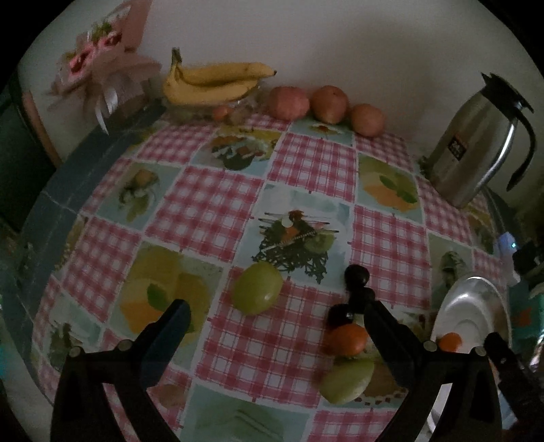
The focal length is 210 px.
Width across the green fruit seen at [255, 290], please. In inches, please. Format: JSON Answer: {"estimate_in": 1.5}
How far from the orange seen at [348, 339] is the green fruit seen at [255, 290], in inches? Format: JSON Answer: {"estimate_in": 3.6}
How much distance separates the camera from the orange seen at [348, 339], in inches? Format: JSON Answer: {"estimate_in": 6.2}
